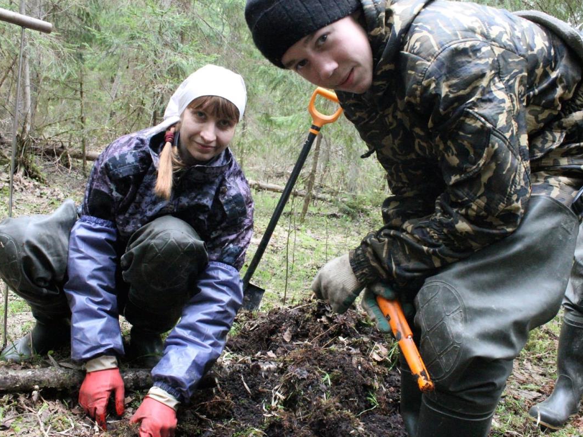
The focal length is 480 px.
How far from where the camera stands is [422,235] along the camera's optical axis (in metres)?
1.67

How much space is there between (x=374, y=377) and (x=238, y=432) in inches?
29.9

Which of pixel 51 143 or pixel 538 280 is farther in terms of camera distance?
pixel 51 143

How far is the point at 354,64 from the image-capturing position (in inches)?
60.5

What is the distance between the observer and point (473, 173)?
56.8 inches

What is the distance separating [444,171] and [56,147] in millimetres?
6720

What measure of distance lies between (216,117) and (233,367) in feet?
3.96

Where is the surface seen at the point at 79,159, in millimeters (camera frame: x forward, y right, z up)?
(7495, -3290, 918)

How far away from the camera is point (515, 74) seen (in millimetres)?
1439

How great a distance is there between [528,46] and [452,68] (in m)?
0.32

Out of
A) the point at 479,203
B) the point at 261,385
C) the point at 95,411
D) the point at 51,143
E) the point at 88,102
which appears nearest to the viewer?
the point at 479,203

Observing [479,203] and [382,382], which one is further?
[382,382]

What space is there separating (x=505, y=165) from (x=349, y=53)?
582 millimetres

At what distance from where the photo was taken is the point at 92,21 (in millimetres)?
8408

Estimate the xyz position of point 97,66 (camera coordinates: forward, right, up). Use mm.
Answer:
(7937, -3186, 2493)

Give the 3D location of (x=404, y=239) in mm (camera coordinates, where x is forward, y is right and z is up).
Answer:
(1716, 402, -74)

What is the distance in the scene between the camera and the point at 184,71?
633 cm

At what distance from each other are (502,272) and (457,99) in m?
0.59

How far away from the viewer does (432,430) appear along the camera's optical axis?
1645 mm

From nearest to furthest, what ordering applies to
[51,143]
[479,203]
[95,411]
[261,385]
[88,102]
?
[479,203], [95,411], [261,385], [51,143], [88,102]

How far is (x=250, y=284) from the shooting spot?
342 cm

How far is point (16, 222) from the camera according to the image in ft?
6.85

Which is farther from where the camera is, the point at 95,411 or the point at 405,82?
the point at 95,411
